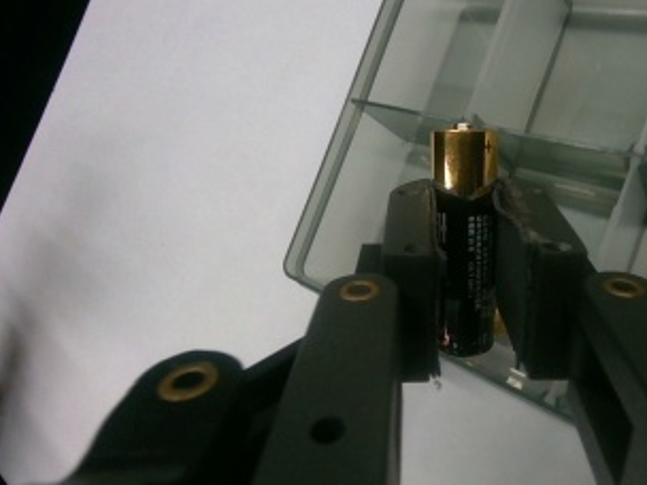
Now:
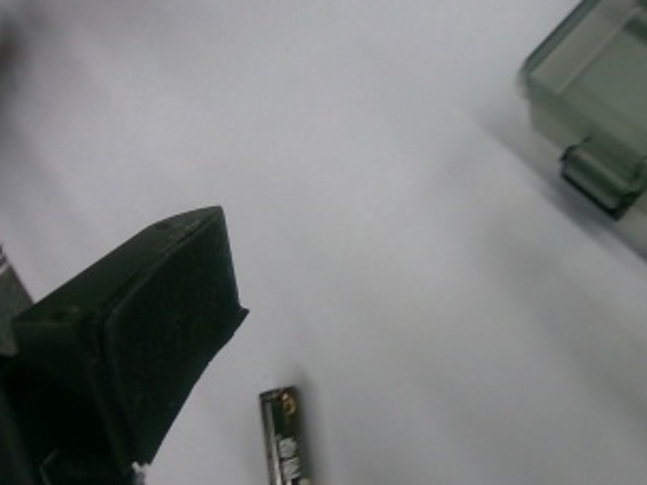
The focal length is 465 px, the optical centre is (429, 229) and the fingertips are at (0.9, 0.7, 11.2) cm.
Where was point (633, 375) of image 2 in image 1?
out of view
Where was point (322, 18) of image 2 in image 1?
[200, 246]
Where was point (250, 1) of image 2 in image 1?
[151, 251]
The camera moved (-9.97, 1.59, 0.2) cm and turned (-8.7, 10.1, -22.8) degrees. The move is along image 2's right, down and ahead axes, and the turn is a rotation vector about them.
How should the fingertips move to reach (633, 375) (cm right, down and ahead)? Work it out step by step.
In image 1: out of view, so can't triangulate
Depth ≈ 15.7 cm
Right of the camera = (x − centre x) × depth ÷ focal length = (633 − 429) × 15.7 ÷ 465 = 6.9 cm
Down from the camera = (y − centre y) × depth ÷ focal length = (375 − 229) × 15.7 ÷ 465 = 4.9 cm
From the fingertips = (right, down, depth) − fingertips = (6.9, 4.9, 15.7) − (0.9, 0.7, 11.2) = (6.0, 4.2, 4.5) cm
Between the fingers? no
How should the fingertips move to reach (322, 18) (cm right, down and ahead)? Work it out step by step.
In image 1: (200, 246)
Lens distortion: small
Without the rotation = (200, 246) rotated by (8.7, -10.1, 22.8) degrees = (111, 54)
Shift in x = 111 − 322 = -211 px
Pixels from centre = 111 − 429 = -318 px
Depth = (focal length × move right − pixels from centre × move ahead) ÷ shift = (465 × (-9.97) − (-318) × 0.2) ÷ (-211) = (-4636.05 − (-63.6)) ÷ (-211) = -4572.45 ÷ (-211) = 21.7 cm
Right of the camera ≈ -5.0 cm
Down from the camera ≈ -10.0 cm
From the fingertips = (right, down, depth) − fingertips = (-5.0, -10.0, 21.7) − (0.9, 0.7, 11.2) = (-5.9, -10.7, 10.5) cm
Between the fingers? no
